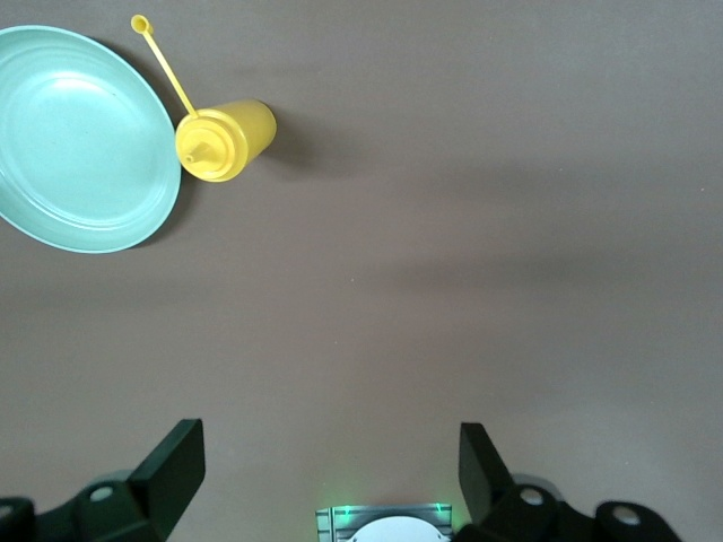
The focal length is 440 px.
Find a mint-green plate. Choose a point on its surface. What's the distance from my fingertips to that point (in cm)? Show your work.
Where the fingertips would meet: at (335, 431), depth ≈ 16.4 cm
Mint-green plate: at (92, 168), depth ≈ 42.0 cm
Ahead = object depth - fingertip depth = 42.0 - 16.4 = 25.6 cm
Right of the fingertips ≈ -25.3 cm
Down from the fingertips ≈ -16.1 cm
Distance = sqrt(ahead^2 + right^2 + down^2) = sqrt(25.6^2 + (-25.3)^2 + (-16.1)^2) = 39.4 cm
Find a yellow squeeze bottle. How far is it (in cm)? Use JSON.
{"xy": [219, 138], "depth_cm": 27.4}
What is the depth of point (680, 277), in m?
0.49
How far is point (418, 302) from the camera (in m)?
0.49
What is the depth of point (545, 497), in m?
0.10
